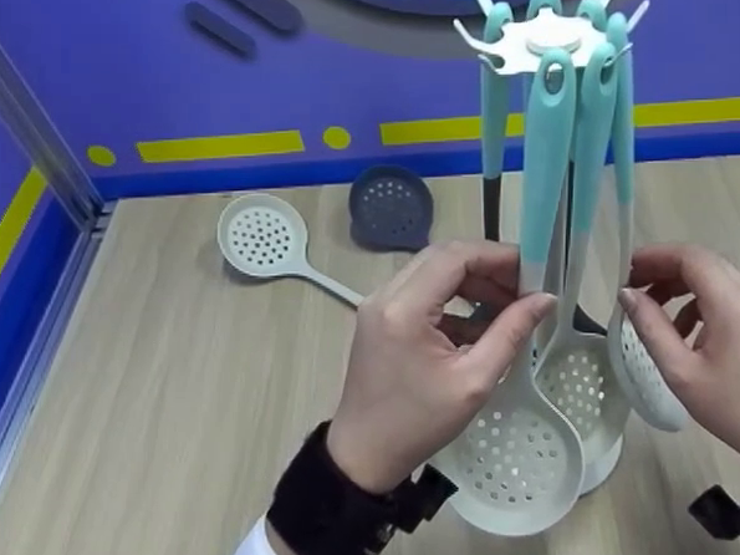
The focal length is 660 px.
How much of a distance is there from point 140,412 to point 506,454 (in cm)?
42.6

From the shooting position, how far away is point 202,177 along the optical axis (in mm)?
923

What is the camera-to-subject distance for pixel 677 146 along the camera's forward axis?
81.7 centimetres

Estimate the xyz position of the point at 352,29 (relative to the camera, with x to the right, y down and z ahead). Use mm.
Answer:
(-18, -275, 747)

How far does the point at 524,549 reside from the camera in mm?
547

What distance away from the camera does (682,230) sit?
0.741 m

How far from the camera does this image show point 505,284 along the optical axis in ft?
1.198

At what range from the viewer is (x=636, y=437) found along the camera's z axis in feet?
1.939

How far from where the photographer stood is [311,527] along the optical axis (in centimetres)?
34.5

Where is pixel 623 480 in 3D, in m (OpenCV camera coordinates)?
(0.228, 0.183, 0.567)

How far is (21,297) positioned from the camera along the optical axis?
84.9cm

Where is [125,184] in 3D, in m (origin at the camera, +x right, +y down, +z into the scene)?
(-0.330, -0.126, 0.945)

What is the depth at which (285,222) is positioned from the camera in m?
0.823
